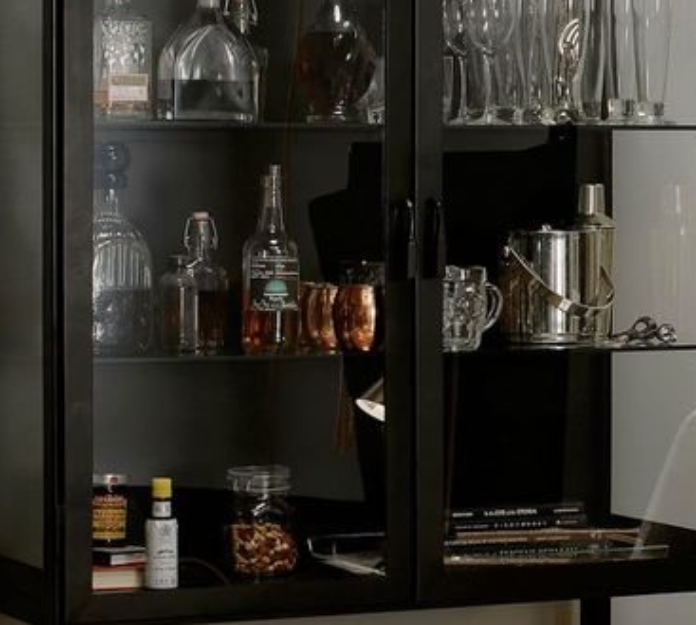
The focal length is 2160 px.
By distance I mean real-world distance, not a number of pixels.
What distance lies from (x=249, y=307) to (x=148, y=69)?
0.35 m

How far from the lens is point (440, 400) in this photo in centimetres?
299

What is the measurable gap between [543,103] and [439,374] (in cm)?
43

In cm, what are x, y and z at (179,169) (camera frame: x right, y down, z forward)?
(-22, -19, 288)

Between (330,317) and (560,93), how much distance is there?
1.57 feet

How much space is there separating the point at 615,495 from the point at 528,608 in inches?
17.1

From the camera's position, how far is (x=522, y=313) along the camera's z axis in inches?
122

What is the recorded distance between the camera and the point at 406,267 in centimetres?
297

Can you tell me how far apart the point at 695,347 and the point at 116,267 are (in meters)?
0.88

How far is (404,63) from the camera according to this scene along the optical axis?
2.97 m

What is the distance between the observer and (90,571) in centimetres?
280

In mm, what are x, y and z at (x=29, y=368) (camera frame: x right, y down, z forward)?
(-424, 74, 2865)

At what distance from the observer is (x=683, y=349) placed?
3.17 meters

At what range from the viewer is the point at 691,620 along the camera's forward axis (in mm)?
3587

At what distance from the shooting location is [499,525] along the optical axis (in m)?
3.06

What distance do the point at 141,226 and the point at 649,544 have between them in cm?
90

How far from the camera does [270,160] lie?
294 cm

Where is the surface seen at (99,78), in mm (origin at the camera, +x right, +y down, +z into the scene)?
(-324, -305, 2830)
